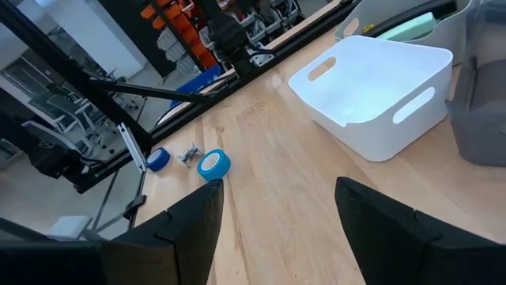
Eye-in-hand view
From this photo, how wide is the blue tape roll at x=213, y=167? [centimeters]

The blue tape roll at x=213, y=167 has a width of 5.9 cm.

How much is the distance from the blue tape roll at x=213, y=167 to the white bin at x=375, y=98? [centimeters]

A string stretched from the blue tape roll at x=213, y=167 to the white bin at x=375, y=98 would measure 29.8 cm.

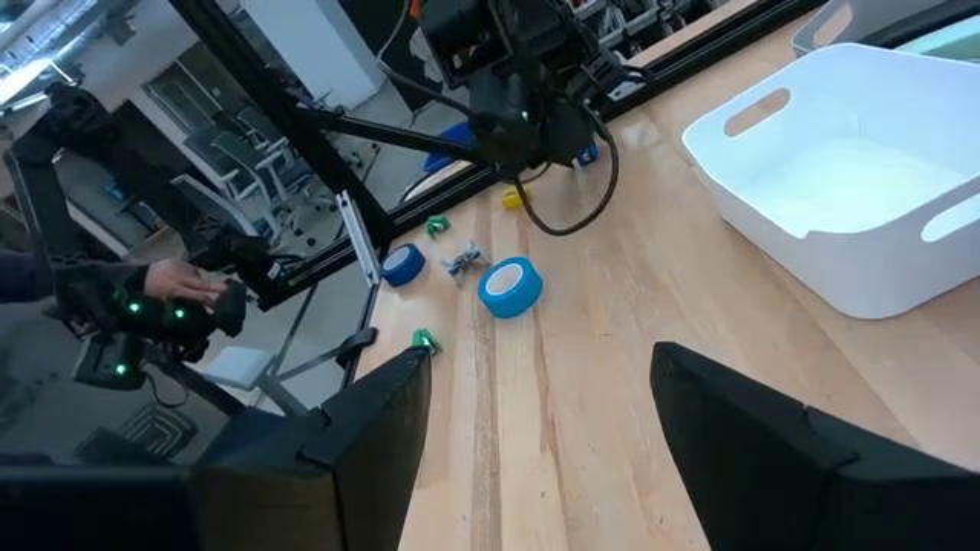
How much is the distance from the white bin at x=846, y=182 to the blue tape roll at x=512, y=283? [centimeters]

A string stretched from the white bin at x=846, y=182 to the blue tape roll at x=512, y=283 would measure 28.4 cm.

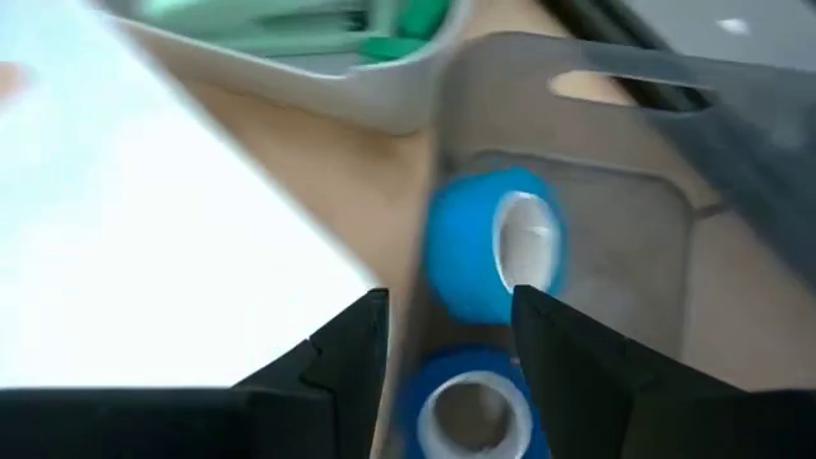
How much is the distance from the blue tape roll at x=497, y=231 to the white bin at x=378, y=96? [centimeters]

A string stretched from the blue tape roll at x=497, y=231 to the white bin at x=378, y=96 would measure 7.3 cm.

